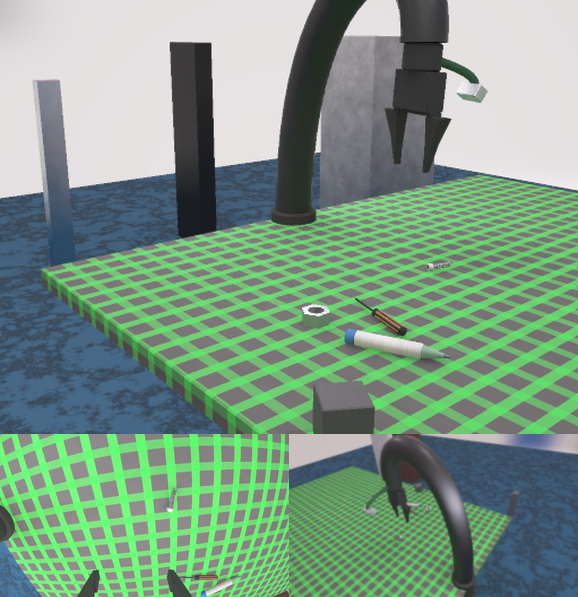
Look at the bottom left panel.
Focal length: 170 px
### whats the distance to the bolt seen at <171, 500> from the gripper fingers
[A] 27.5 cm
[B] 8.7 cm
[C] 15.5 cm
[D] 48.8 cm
[C]

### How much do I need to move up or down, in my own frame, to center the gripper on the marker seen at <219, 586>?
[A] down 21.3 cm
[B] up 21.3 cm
[A]

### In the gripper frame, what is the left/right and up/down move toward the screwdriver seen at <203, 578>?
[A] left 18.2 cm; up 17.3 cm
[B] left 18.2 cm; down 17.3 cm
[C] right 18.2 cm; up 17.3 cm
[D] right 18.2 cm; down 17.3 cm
[D]

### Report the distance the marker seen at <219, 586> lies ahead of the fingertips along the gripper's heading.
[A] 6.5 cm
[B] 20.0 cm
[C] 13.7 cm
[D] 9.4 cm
[C]

